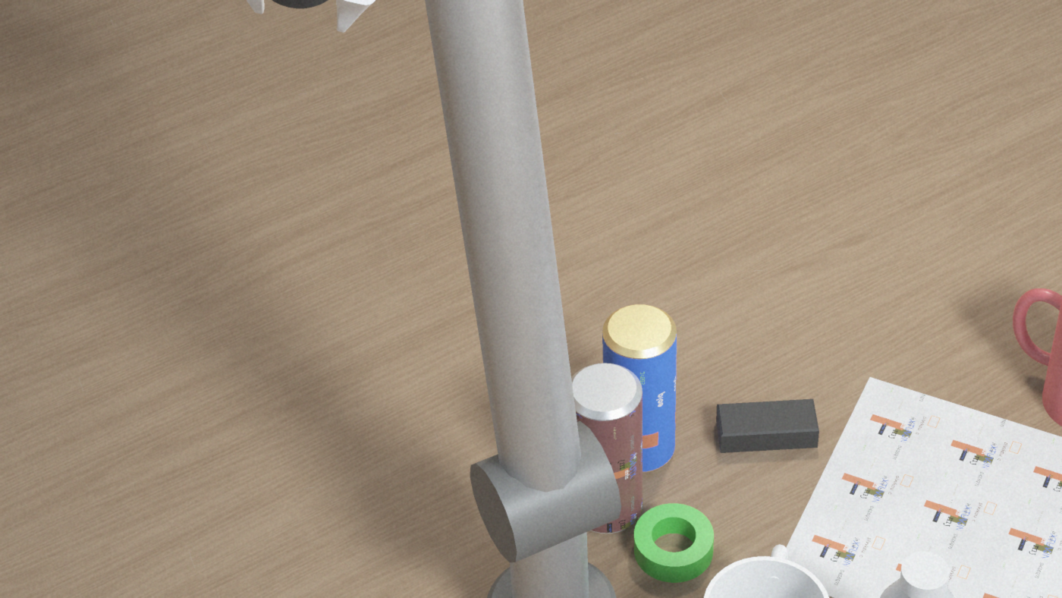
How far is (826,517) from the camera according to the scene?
1.506m

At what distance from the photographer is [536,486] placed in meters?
1.296

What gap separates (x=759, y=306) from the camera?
5.445ft

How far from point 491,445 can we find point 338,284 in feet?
0.721

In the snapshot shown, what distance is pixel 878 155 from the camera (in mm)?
1781

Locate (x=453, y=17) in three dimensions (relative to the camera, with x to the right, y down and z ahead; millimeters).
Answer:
(-41, -150, 1094)

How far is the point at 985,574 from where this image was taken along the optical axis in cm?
146.5

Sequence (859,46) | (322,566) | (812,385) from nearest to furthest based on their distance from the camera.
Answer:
(322,566) < (812,385) < (859,46)

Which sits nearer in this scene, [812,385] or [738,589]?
[738,589]

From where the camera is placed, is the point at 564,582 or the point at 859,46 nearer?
the point at 564,582

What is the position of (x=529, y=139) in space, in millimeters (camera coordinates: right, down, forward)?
(-1, -89, 1151)

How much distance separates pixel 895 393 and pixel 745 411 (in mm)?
126

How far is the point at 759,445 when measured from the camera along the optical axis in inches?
60.93

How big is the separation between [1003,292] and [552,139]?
16.42 inches

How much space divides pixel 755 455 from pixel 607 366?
6.93 inches

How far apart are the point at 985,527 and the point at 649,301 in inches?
13.18

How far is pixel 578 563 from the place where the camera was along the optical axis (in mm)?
1360

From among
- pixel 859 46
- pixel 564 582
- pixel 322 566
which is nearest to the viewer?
pixel 564 582

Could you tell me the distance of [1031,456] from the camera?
153.9cm

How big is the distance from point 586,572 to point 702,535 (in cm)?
12.6

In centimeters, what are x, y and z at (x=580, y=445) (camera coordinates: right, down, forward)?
(3.2, 9.4, 131.6)

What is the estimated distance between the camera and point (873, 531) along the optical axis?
149.6cm

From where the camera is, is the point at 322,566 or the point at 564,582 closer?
the point at 564,582
